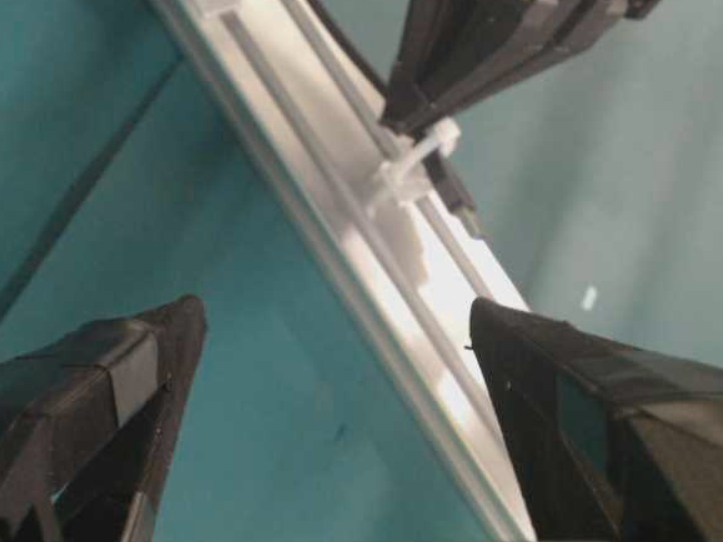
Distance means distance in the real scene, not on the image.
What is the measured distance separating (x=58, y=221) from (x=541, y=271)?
0.706 ft

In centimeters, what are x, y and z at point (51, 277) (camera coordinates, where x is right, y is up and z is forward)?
(-12.0, -0.3, 30.6)

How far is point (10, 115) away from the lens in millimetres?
324

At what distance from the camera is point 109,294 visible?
311 millimetres

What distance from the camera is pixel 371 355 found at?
1.104ft

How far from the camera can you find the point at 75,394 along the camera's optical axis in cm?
9.6

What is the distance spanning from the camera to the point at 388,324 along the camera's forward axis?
12.47 inches

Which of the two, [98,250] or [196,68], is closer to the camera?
[98,250]

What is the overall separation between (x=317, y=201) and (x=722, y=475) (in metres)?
0.257

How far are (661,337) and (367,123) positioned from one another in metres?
0.176

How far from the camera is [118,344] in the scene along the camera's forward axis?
116mm

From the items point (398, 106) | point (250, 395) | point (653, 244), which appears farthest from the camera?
point (653, 244)

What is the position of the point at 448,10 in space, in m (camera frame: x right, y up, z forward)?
(0.029, 0.087, 0.267)

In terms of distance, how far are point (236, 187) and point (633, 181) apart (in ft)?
0.681

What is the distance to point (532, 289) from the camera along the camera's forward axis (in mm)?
371

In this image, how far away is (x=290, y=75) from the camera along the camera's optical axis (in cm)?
33.9

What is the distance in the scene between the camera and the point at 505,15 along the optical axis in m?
0.251

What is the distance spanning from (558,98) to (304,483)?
9.44 inches

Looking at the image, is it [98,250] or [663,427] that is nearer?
[663,427]

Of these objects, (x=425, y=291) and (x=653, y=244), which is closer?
(x=425, y=291)

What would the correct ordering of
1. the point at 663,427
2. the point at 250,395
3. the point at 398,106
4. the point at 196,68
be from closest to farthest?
the point at 663,427
the point at 398,106
the point at 250,395
the point at 196,68

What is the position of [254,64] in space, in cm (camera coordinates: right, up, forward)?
(-4.5, 8.7, 33.6)

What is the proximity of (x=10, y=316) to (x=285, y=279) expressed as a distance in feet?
0.354
